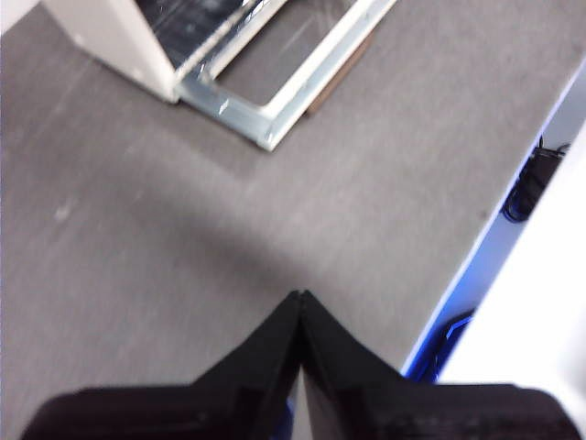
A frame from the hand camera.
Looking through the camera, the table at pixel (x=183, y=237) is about 46.8 centimeters away.
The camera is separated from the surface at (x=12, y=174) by 54.7 centimeters.
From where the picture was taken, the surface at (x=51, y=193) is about 52.3 centimeters away.
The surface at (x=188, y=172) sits 50.3 centimeters from the camera.
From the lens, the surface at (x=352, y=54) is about 53.4 centimeters away.
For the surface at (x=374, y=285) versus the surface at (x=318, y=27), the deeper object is the surface at (x=318, y=27).
